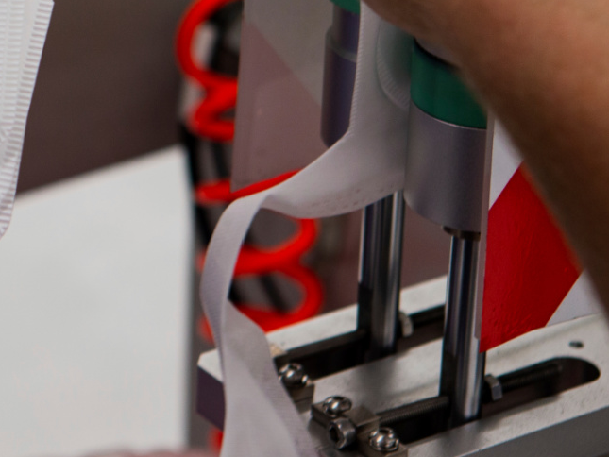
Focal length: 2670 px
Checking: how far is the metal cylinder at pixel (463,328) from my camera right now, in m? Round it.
0.78 metres.
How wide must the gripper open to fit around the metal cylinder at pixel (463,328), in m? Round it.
0.01 metres.
